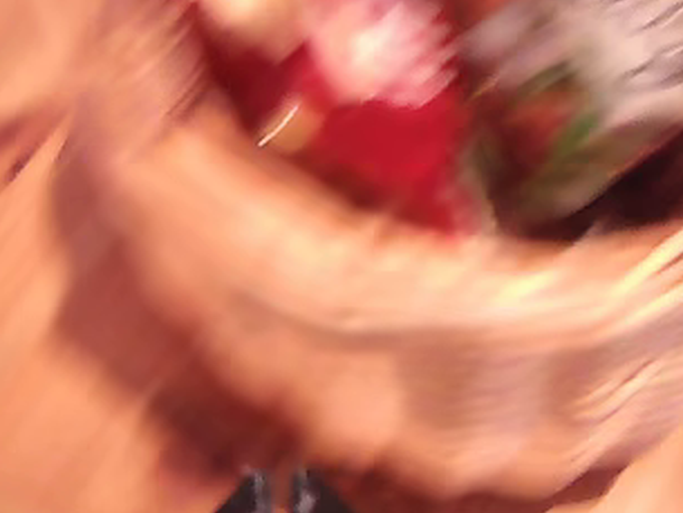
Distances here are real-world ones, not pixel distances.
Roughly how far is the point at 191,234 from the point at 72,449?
0.298 ft

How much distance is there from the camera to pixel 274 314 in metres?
0.23

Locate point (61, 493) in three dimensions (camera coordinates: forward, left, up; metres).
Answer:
(0.276, 0.078, -0.066)

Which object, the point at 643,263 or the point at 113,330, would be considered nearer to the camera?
the point at 643,263

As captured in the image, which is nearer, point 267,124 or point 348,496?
point 267,124

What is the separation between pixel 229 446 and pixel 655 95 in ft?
0.48

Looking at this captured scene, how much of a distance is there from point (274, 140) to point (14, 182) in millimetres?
126

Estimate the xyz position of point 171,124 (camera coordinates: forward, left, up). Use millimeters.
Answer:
(233, 39, 31)

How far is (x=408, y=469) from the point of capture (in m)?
0.28

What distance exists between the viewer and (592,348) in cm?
23.5

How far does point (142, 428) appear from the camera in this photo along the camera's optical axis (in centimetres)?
28.6

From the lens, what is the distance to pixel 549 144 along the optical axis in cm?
27.9

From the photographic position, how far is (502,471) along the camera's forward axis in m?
0.28

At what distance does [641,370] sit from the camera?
0.25 m

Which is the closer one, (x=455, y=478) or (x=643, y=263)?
(x=643, y=263)

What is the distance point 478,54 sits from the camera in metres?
0.29

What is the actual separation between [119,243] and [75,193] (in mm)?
23

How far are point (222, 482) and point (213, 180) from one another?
97mm

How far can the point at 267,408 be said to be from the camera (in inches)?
11.27

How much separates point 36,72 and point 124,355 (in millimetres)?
107

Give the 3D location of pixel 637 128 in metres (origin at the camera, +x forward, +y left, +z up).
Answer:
(0.258, -0.072, 0.031)
